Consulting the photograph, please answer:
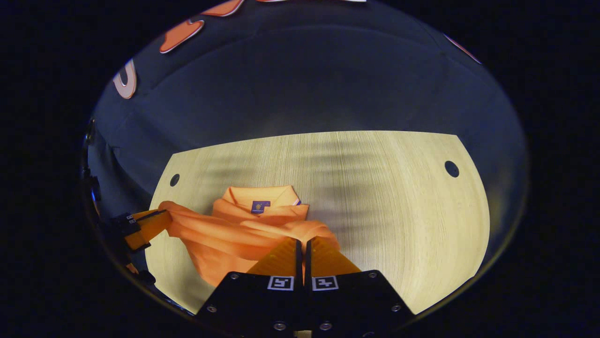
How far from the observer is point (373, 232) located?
22.9cm

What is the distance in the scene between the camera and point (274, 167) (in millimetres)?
358

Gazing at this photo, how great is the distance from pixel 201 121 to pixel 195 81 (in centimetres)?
15.2

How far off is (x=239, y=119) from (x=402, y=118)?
41.4cm

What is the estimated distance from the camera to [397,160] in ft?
1.007

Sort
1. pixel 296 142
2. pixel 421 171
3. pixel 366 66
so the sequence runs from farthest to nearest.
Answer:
pixel 296 142 → pixel 421 171 → pixel 366 66

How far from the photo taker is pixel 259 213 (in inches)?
11.31

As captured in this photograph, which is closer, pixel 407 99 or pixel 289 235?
pixel 289 235

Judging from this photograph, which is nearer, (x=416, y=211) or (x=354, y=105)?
(x=416, y=211)

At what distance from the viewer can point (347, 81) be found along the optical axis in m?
0.220

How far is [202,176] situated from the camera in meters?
0.388

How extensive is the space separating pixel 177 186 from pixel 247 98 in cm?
40.6

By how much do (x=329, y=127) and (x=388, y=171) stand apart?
0.192 meters

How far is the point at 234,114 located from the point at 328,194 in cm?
30.3

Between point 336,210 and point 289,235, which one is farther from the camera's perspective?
point 336,210

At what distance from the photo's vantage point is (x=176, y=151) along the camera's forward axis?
473 mm

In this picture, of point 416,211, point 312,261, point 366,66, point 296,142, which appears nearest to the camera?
point 312,261

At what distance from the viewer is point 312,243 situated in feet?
0.393

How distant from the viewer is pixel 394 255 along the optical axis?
0.192m

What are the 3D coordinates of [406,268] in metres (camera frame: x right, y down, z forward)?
(0.192, 0.197, 0.167)

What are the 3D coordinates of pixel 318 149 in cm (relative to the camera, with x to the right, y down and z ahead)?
(4.3, -6.8, 36.9)

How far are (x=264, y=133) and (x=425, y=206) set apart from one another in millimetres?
451

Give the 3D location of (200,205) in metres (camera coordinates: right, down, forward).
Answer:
(-0.267, 0.099, 0.328)
